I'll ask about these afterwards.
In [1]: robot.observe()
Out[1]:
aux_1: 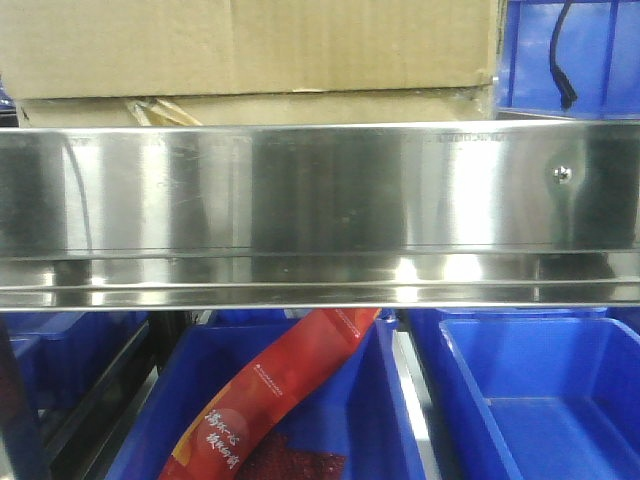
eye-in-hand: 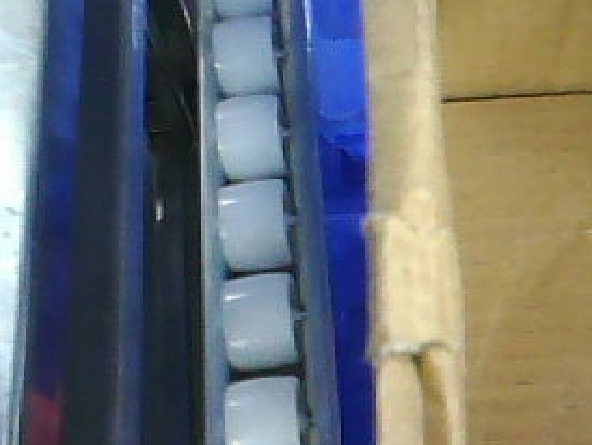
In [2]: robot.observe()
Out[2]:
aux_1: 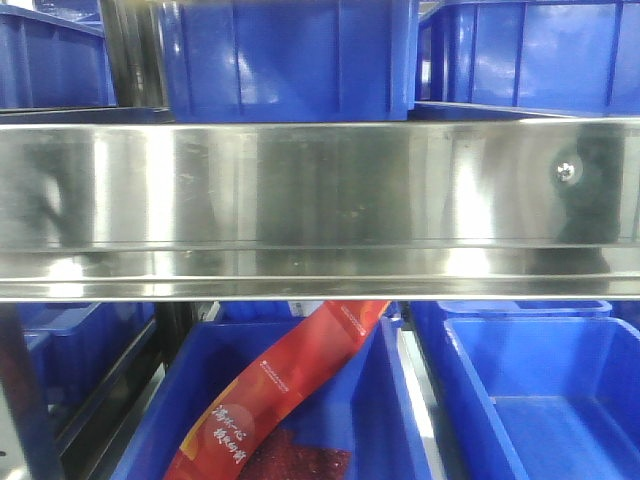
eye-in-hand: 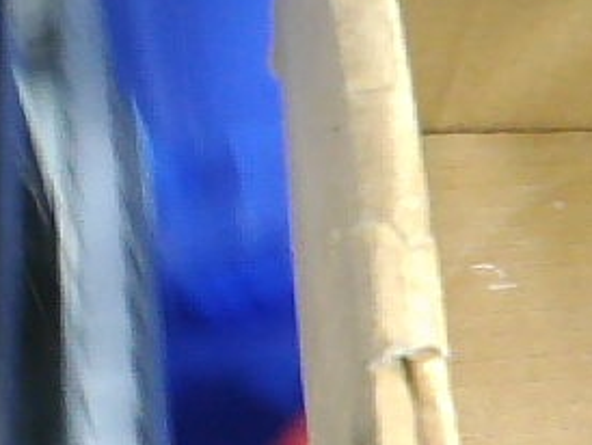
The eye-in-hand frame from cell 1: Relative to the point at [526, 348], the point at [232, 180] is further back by 7.7 centimeters.
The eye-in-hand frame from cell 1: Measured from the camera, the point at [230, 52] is 41.8 centimeters away.
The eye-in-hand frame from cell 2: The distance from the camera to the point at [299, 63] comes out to 16.5 centimeters.
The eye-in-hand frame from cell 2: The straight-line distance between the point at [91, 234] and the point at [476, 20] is 25.1 centimeters.
